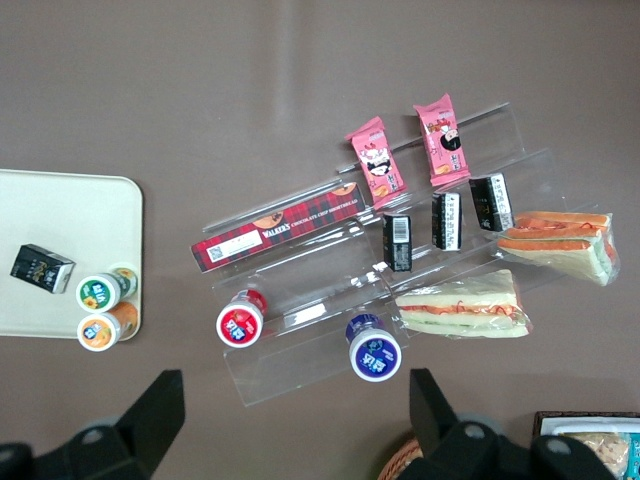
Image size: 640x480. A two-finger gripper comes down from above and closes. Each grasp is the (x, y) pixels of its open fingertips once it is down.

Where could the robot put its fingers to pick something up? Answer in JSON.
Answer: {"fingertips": [[216, 305], [269, 332]]}

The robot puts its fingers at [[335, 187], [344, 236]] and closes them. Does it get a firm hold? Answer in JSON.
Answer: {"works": false, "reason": "off_balance"}

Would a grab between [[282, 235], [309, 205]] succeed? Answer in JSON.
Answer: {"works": false, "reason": "too_narrow"}

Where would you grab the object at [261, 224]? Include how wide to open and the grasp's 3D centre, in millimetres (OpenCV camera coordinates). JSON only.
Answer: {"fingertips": [[272, 205], [288, 246]], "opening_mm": 62, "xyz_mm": [-61, -20, 543]}

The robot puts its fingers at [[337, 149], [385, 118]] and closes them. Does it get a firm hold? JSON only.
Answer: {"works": false, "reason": "off_balance"}

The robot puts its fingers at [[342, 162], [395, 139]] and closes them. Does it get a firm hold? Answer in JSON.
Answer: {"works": true}

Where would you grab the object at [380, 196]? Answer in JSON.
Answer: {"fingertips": [[345, 158], [401, 165]]}

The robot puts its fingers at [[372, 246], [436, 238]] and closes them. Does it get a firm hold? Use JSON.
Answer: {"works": false, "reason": "blocked"}

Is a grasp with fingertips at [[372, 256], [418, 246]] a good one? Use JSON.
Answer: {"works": true}

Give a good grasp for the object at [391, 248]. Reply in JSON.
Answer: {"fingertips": [[375, 242], [414, 240]]}

